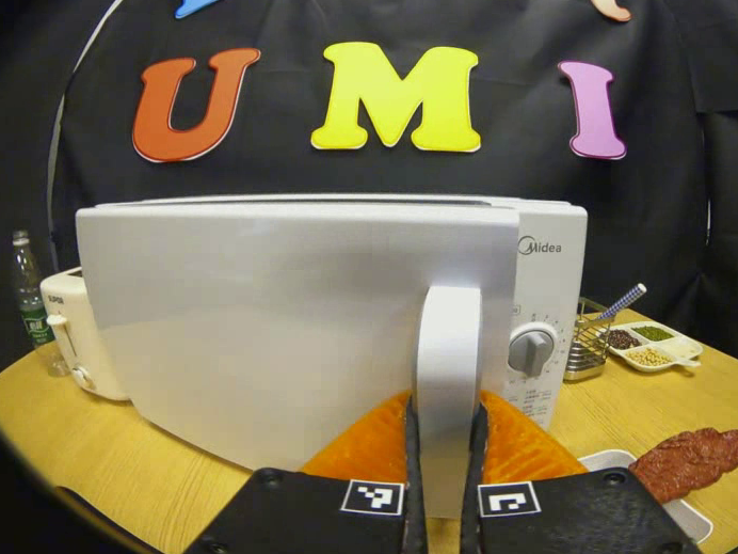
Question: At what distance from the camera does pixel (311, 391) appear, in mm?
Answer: Somewhere near 158 mm.

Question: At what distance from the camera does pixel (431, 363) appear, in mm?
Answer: Somewhere near 108 mm.

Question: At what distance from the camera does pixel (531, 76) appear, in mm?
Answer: Somewhere near 562 mm.

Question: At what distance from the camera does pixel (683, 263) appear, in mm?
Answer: Somewhere near 614 mm.

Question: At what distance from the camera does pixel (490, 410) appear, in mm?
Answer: Somewhere near 114 mm.

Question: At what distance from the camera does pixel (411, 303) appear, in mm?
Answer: Somewhere near 133 mm.

